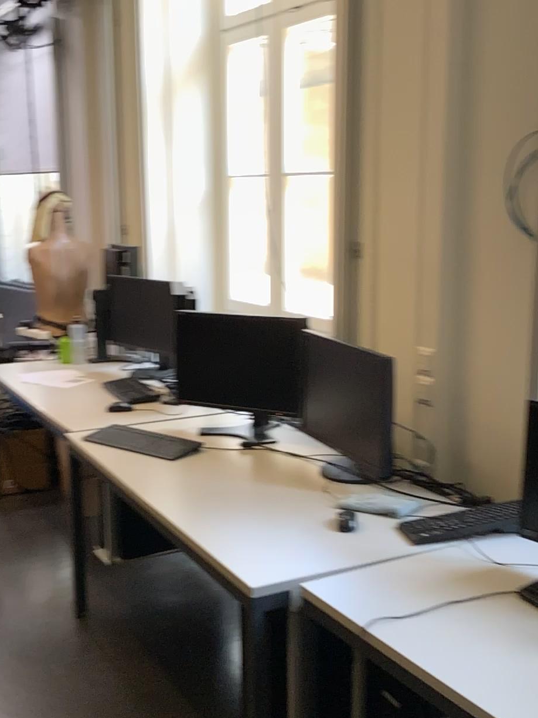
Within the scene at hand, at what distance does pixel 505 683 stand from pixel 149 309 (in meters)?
3.18

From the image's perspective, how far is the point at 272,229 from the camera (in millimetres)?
3656

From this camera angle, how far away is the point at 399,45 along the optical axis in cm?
308

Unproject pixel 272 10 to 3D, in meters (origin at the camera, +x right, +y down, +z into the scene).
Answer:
(0.02, -1.73, 4.65)

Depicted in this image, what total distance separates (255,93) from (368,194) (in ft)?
5.99

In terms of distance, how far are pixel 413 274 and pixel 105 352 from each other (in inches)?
83.4

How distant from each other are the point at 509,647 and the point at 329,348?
4.45 ft

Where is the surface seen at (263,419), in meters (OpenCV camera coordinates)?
(-0.02, 0.22, 3.42)

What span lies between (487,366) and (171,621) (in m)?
1.60

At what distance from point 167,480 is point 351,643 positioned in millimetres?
1120

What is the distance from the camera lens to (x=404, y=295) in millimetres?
3195

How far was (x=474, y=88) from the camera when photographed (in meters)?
2.81

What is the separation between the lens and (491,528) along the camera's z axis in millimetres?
2473

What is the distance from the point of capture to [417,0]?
2989 millimetres

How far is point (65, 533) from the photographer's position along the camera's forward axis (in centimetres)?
450

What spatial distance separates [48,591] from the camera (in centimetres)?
387

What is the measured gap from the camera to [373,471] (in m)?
2.85

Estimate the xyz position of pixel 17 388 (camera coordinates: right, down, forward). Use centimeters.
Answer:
(-121, 14, 452)
